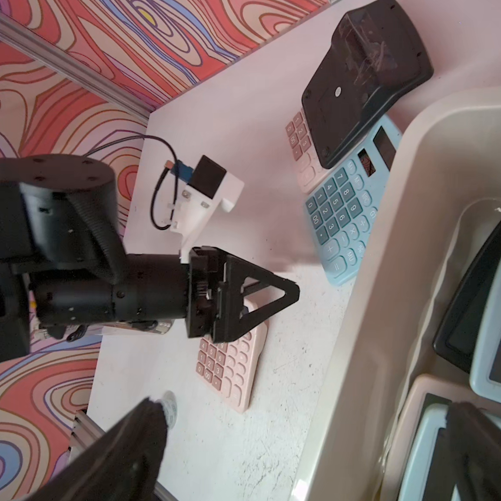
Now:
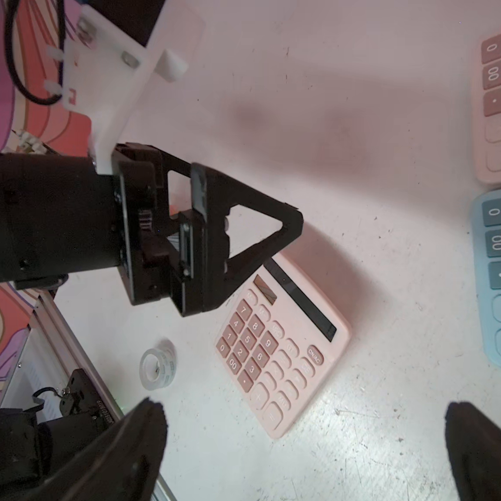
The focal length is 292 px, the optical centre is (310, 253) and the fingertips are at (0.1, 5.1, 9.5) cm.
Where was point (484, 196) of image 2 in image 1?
[305, 199]
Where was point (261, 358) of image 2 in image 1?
[221, 359]
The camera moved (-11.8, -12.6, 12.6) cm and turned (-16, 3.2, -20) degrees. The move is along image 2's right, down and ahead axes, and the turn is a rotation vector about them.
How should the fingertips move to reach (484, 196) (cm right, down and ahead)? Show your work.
Match in image 1: (305, 199)
Lens distortion: small
Corrected for the turn = (305, 199) rotated by (16, -3.2, 20) degrees = (323, 108)
Shift in x = 323 - 484 = -161 px
Pixels from centre = 323 - 310 = 13 px
Depth = (focal length × move right - pixels from centre × move ahead) / shift = (292 × (-11.8) - 13 × 12.6) / (-161) = (-3445.6 - 163.8) / (-161) = -3609.4 / (-161) = 22.4 cm
Right of the camera ≈ 13.4 cm
Down from the camera ≈ -4.1 cm
From the fingertips = (right, down, depth) - fingertips = (13.4, -4.1, 22.4) - (0.1, 5.1, 9.5) = (13.3, -9.2, 12.9) cm
Between the fingers? no
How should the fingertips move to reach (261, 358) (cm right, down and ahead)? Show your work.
Match in image 1: (221, 359)
Lens distortion: small
Corrected for the turn = (221, 359) rotated by (16, -3.2, 20) degrees = (191, 238)
Shift in y = 238 - 358 = -120 px
Pixels from centre = 238 - 253 = -15 px
Depth = (focal length × move down - pixels from centre × move ahead) / shift = (292 × (-12.6) - (-15) × 12.6) / (-120) = (-3679.2 - (-189)) / (-120) = -3490.2 / (-120) = 29.1 cm
Right of the camera ≈ -4.9 cm
Down from the camera ≈ 9.7 cm
From the fingertips = (right, down, depth) - fingertips = (-4.9, 9.7, 29.1) - (0.1, 5.1, 9.5) = (-5.0, 4.6, 19.6) cm
Between the fingers? no
